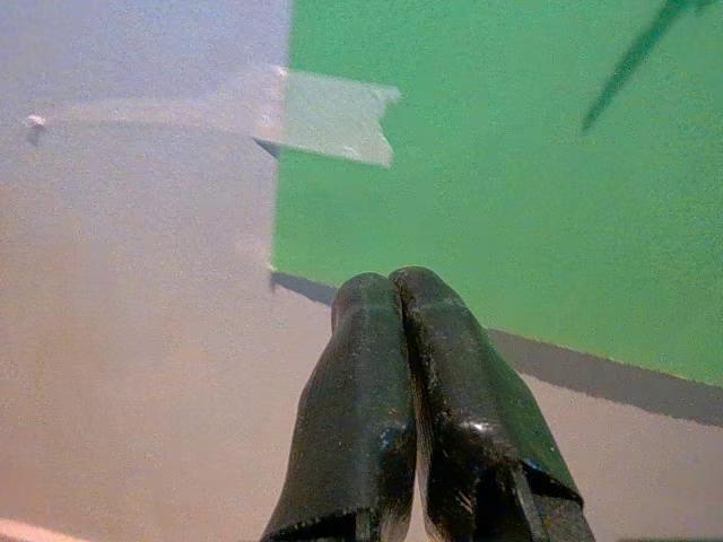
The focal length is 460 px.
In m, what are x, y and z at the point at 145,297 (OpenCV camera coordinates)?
(-0.175, 0.026, 0.371)

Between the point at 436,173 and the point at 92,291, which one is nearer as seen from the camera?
the point at 436,173

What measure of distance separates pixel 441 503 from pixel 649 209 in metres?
0.25

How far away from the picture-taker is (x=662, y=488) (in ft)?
1.21

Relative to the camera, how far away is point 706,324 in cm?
28.6

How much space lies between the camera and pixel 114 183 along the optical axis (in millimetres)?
323

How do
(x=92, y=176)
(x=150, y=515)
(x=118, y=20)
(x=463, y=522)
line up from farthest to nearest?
1. (x=150, y=515)
2. (x=92, y=176)
3. (x=118, y=20)
4. (x=463, y=522)

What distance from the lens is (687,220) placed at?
25.7 cm

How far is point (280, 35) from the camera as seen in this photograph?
0.25m

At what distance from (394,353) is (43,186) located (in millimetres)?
366

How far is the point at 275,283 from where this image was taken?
0.34 m

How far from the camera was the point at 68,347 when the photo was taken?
0.42m

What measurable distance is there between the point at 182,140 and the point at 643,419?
14.85 inches

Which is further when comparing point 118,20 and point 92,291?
point 92,291

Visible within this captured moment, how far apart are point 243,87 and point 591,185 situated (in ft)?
0.68

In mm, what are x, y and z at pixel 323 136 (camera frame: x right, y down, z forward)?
(-23, -77, 275)

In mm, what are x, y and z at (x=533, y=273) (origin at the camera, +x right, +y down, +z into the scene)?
(108, 6, 290)

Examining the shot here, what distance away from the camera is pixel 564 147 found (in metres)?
0.25

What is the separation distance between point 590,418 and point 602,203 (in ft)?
0.58

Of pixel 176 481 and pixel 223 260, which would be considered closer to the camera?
pixel 223 260

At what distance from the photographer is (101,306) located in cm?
38.7

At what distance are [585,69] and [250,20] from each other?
7.03 inches

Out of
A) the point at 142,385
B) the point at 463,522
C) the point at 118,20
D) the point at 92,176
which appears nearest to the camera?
the point at 463,522
